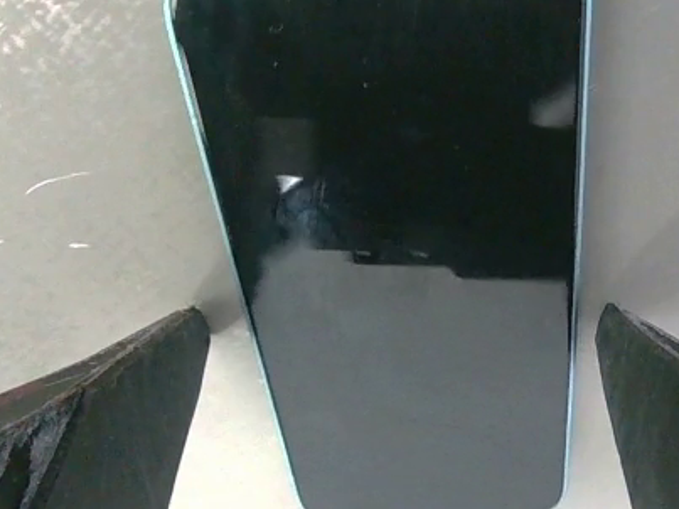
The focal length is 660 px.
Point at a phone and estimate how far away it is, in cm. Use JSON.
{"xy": [386, 76], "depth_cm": 11.9}
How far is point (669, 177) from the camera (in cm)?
13.4
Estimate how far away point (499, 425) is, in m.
0.167
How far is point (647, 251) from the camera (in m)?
0.143
